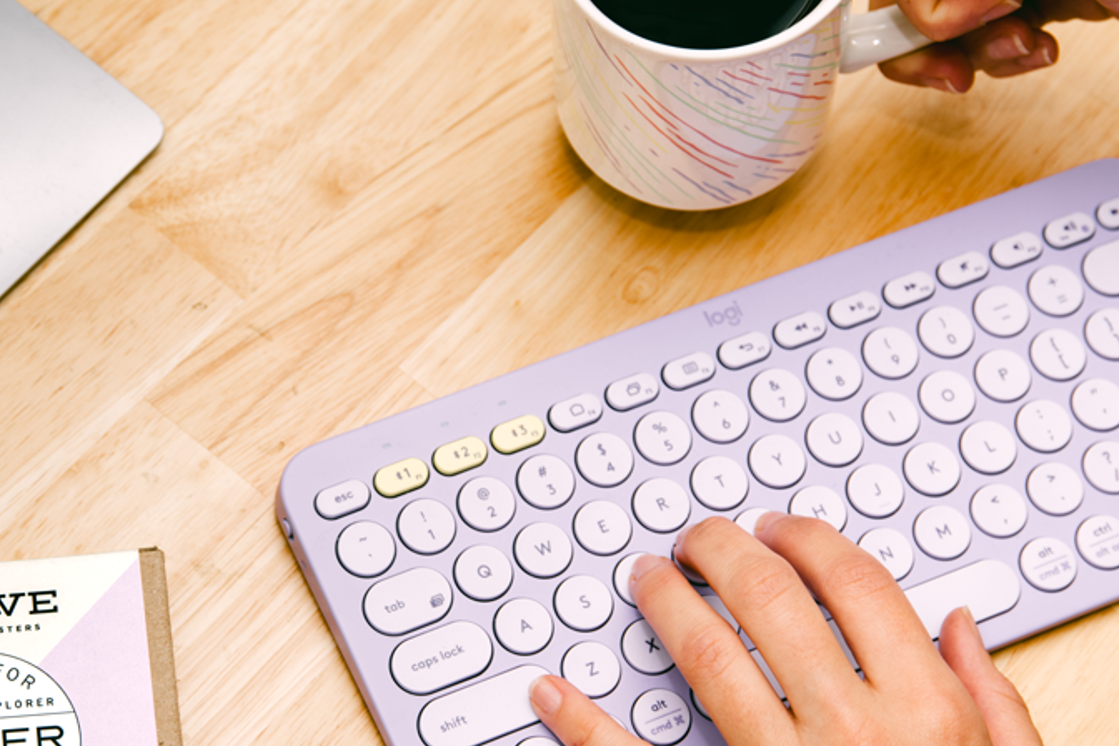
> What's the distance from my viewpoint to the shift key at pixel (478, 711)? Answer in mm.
536
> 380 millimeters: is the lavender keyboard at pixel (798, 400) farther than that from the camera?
Yes.
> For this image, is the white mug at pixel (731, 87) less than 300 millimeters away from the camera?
No.
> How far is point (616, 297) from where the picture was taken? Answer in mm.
595
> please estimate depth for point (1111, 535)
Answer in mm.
563
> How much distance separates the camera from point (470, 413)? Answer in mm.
563
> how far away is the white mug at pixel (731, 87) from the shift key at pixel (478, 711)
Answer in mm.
180
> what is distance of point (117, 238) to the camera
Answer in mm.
588
